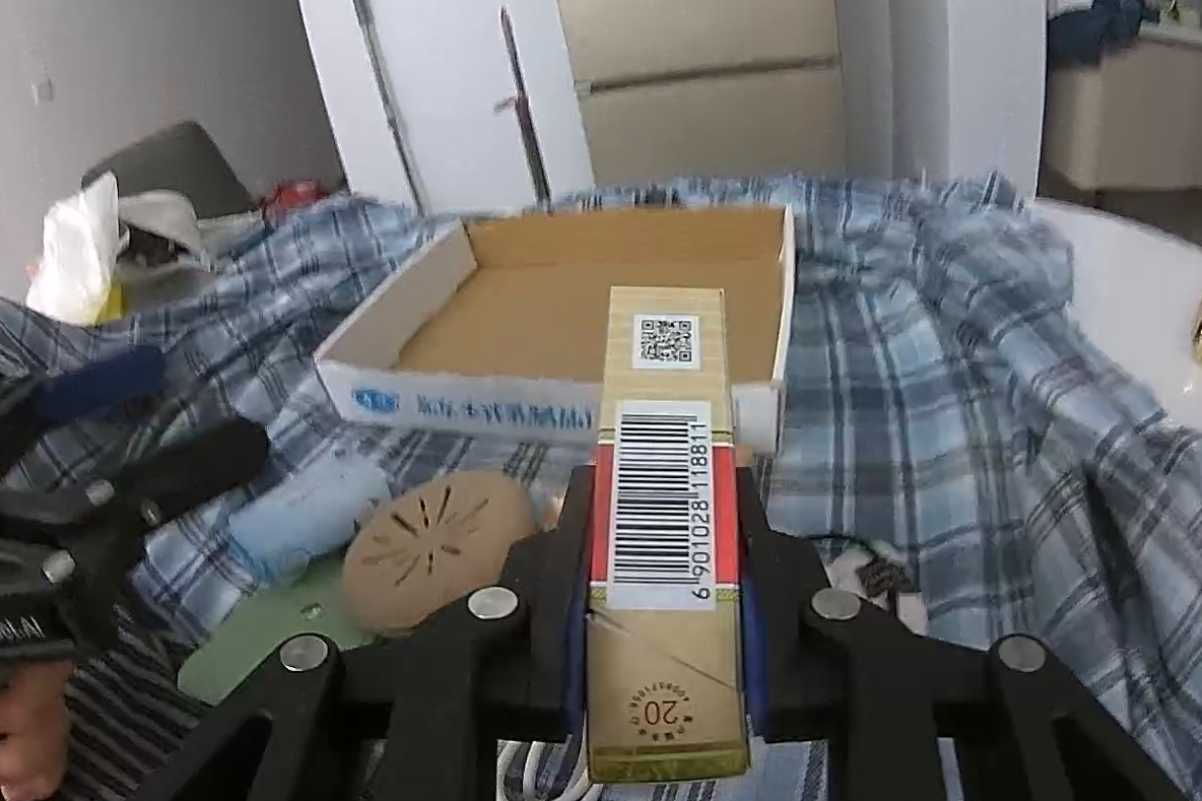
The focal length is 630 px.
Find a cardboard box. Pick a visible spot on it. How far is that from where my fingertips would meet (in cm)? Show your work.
Where the fingertips would meet: pixel (657, 496), depth ≈ 12.9 cm
Cardboard box: pixel (663, 584), depth ≈ 8.6 cm
Ahead = object depth − fingertip depth = 8.6 − 12.9 = -4.3 cm
Right of the fingertips ≈ 0.1 cm
Down from the fingertips ≈ 0.1 cm
Total distance = √(ahead² + right² + down²) = √((-4.3)² + 0.1² + 0.1²) = 4.3 cm
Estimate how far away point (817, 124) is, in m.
1.145
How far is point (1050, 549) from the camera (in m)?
0.172
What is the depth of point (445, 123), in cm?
171.8
